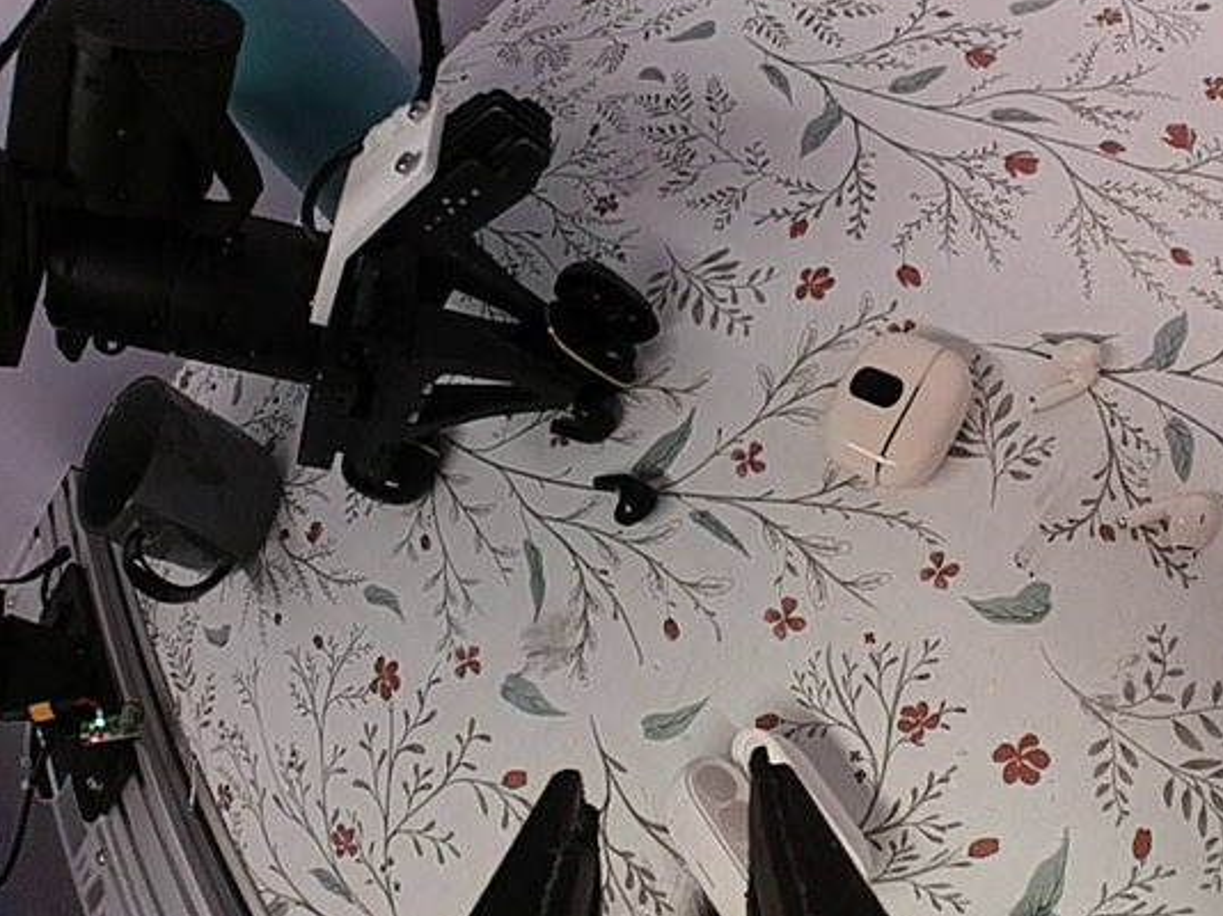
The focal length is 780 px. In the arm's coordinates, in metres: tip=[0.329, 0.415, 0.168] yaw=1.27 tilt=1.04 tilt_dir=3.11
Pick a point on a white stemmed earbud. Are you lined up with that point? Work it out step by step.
White stemmed earbud: at (1077, 356)
Spot straight below the gripper: (874, 799)
Error right in the image: about 0.092 m
Error up in the image: about 0.131 m
Image right, in the arm's axes = (cos(yaw), sin(yaw)) = (cos(1.27), sin(1.27)) = (0.296, 0.955)
Image up, in the arm's axes = (-sin(yaw), cos(yaw)) = (-0.955, 0.296)
Move = error right * image right + error up * image up = 0.092 * (0.296, 0.955) + 0.131 * (-0.955, 0.296) = (-0.098, 0.127) m
Goal = tip + move = (0.329, 0.415) + (-0.098, 0.127) = (0.231, 0.542) m
Length of the move = sqrt((-0.098)^2 + 0.127^2) = 0.160 m
Lined up (within 0.02 m)? 0.160 >= 0.02, so no
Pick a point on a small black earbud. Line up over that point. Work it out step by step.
Small black earbud: at (635, 493)
Spot straight below the gripper: (874, 799)
Error right in the image: about -0.075 m
Error up in the image: about 0.116 m
Image right, in the arm's axes = (cos(yaw), sin(yaw)) = (cos(1.27), sin(1.27)) = (0.296, 0.955)
Image up, in the arm's axes = (-sin(yaw), cos(yaw)) = (-0.955, 0.296)
Move = error right * image right + error up * image up = -0.075 * (0.296, 0.955) + 0.116 * (-0.955, 0.296) = (-0.133, -0.037) m
Goal = tip + move = (0.329, 0.415) + (-0.133, -0.037) = (0.196, 0.378) m
Length of the move = sqrt((-0.133)^2 + (-0.037)^2) = 0.138 m
Lined up to begin with (within 0.02 m)? 0.138 >= 0.02, so no
